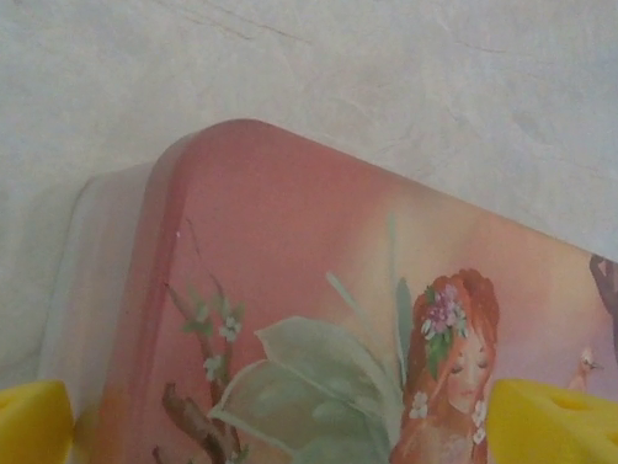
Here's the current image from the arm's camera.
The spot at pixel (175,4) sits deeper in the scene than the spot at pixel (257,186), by 3 inches.
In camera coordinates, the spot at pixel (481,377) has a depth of 5 inches.
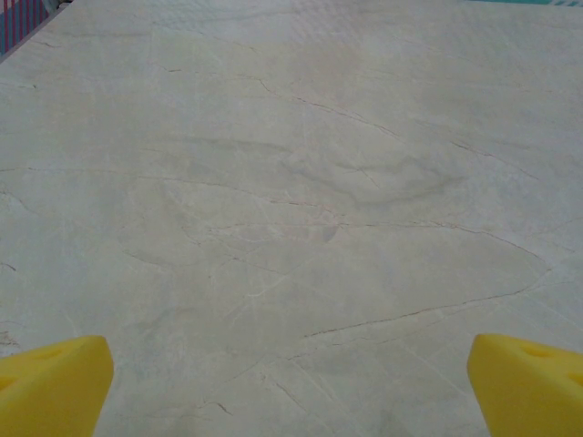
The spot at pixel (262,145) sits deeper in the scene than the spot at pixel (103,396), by 5 inches.
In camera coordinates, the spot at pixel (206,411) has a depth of 5 inches.
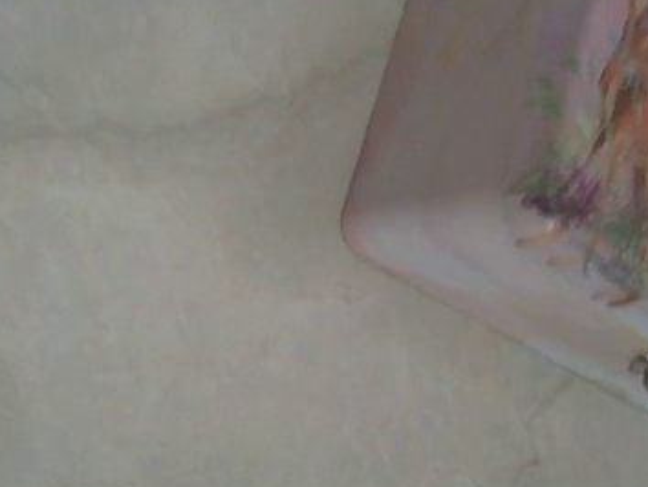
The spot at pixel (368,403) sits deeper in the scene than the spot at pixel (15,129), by 3 inches.
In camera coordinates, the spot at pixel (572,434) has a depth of 13 inches.
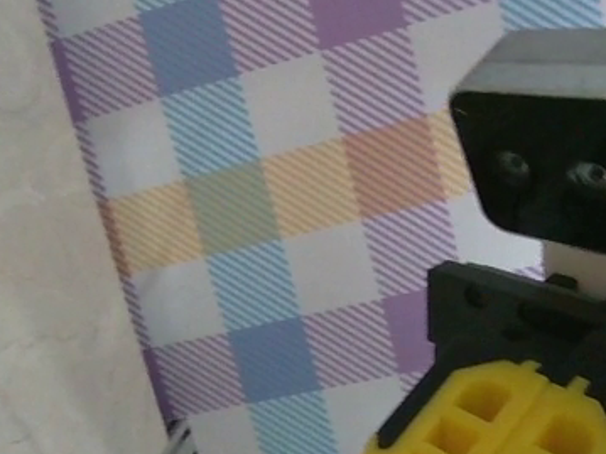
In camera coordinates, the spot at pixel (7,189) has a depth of 20 inches.
